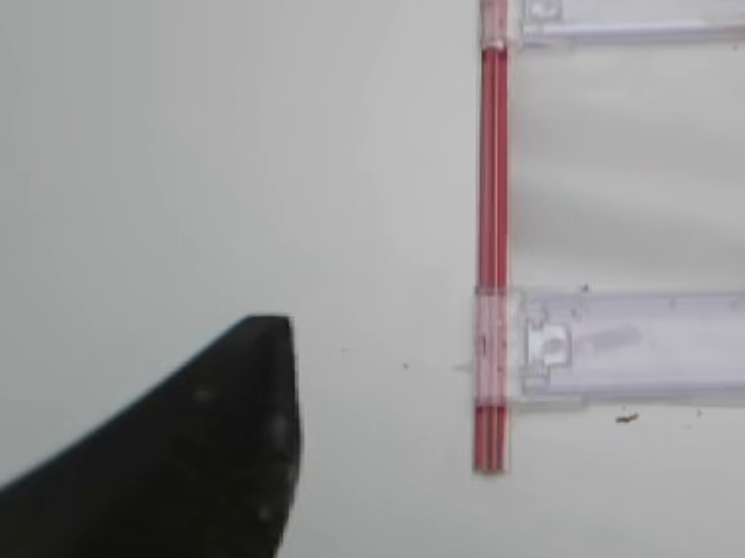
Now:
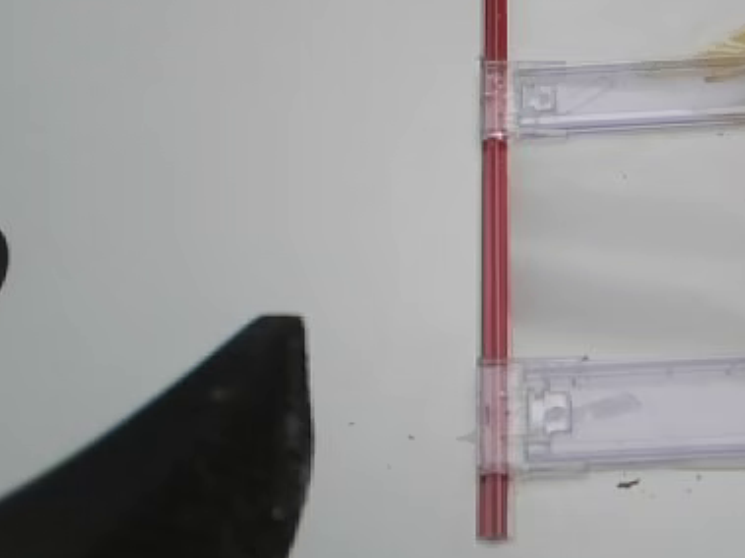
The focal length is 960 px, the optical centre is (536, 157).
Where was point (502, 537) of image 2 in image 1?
[498, 470]
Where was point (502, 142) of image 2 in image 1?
[502, 52]
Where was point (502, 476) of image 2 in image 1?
[498, 408]
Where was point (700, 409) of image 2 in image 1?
[703, 343]
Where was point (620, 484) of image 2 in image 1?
[619, 418]
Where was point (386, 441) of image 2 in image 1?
[379, 368]
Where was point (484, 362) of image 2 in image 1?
[481, 290]
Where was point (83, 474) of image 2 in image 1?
on the gripper
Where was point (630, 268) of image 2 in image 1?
[634, 192]
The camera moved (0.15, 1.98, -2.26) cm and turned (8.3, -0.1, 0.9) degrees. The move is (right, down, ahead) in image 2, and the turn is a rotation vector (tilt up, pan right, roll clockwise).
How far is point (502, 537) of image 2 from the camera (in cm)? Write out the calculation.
In image 1: (498, 470)
Lens distortion: small
Corrected for the turn = (498, 470) rotated by (-8.3, 0.1, -0.9) degrees = (504, 633)
Parallax in y = 633 − 537 = 96 px
Pixels from centre = 633 − 157 = 476 px
Depth = (focal length × move down − pixels from centre × move ahead) ÷ parallax = (960 × 1.98 − 476 × (-2.26)) ÷ 96 = (1900.8 − (-1075.76)) ÷ 96 = 2976.56 ÷ 96 = 31.0 cm
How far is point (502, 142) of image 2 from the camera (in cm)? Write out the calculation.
In image 1: (502, 52)
Lens distortion: small
Corrected for the turn = (502, 52) rotated by (-8.3, 0.1, -0.9) degrees = (503, 192)
Parallax in y = 192 − 142 = 50 px
Pixels from centre = 192 − 157 = 35 px
Depth = (focal length × move down − pixels from centre × move ahead) ÷ parallax = (960 × 1.98 − 35 × (-2.26)) ÷ 50 = (1900.8 − (-79.1)) ÷ 50 = 1979.9 ÷ 50 = 39.6 cm
